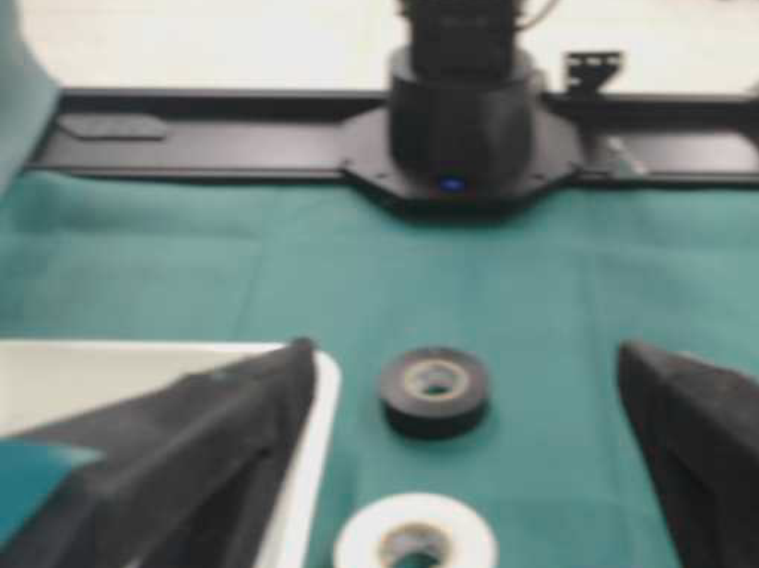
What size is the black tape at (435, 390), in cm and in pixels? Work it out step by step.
Real size: about 6.4 cm
Opposite edges: (381, 393), (488, 393)
Apparent size = 488 - 381 = 107 px
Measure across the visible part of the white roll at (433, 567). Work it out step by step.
Real size: about 7.7 cm
Opposite edges: (334, 567), (494, 567)
Apparent size = 494 - 334 = 160 px
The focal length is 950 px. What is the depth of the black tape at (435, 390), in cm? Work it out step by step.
Distance = focal length * real size / apparent size = 950 * 6.4 / 107 = 56.8 cm
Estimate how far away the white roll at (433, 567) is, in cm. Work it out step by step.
Distance = focal length * real size / apparent size = 950 * 7.7 / 160 = 45.7 cm
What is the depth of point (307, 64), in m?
2.684
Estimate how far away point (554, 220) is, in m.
0.760
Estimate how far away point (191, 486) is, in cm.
10.9
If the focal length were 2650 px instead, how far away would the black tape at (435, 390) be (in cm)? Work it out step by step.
Distance = focal length * real size / apparent size = 2650 * 6.4 / 107 = 158.5 cm
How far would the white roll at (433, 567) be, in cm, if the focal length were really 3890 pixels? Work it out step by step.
Distance = focal length * real size / apparent size = 3890 * 7.7 / 160 = 187.2 cm
